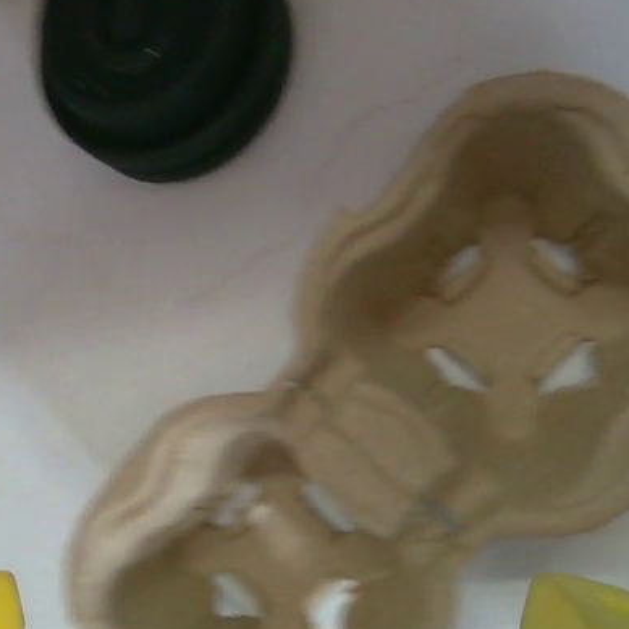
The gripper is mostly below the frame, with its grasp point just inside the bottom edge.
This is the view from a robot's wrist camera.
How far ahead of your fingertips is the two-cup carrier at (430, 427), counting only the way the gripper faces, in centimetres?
Ignoring sideways offset, the two-cup carrier at (430, 427) is ahead of the fingertips along the gripper's pointing direction by 7.5 centimetres.

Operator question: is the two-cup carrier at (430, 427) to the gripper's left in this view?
no

